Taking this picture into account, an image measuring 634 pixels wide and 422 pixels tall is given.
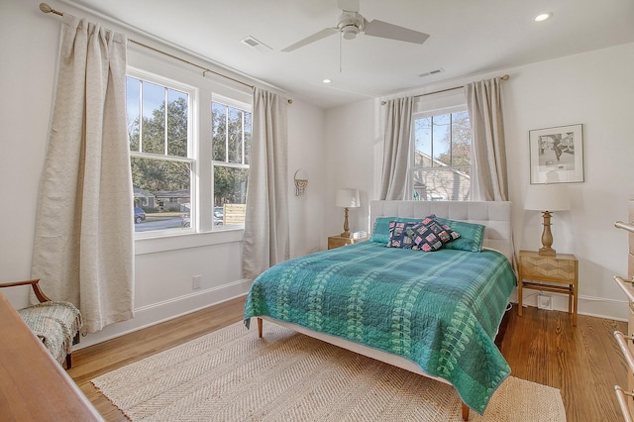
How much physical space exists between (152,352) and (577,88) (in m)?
4.82

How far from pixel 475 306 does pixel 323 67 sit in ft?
9.82

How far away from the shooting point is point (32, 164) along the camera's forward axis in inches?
91.0

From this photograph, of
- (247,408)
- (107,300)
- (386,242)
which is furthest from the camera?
(386,242)

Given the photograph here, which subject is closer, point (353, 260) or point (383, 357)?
point (383, 357)

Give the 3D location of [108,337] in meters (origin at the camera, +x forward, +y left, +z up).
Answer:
(2.69, 1.82, -1.10)

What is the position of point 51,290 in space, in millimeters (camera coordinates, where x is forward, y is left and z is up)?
(2332, 2018, -605)

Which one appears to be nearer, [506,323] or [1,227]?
[1,227]

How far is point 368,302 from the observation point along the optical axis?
201 centimetres

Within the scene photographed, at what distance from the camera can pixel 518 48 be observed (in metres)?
3.11

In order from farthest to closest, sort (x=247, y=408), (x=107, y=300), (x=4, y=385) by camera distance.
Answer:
(x=107, y=300) > (x=247, y=408) > (x=4, y=385)

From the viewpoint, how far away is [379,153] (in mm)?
4621

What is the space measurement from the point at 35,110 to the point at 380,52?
307cm

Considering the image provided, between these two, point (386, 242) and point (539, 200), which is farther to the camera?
point (386, 242)

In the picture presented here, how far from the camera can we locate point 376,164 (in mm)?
4648

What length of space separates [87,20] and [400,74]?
3174mm

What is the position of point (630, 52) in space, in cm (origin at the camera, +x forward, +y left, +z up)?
(303, -309, 156)

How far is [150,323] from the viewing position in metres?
2.99

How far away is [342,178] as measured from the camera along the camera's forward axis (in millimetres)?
5008

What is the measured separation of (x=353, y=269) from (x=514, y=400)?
124 centimetres

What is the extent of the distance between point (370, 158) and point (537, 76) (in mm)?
2187

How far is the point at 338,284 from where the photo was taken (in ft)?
7.18

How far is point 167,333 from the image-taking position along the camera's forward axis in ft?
9.25
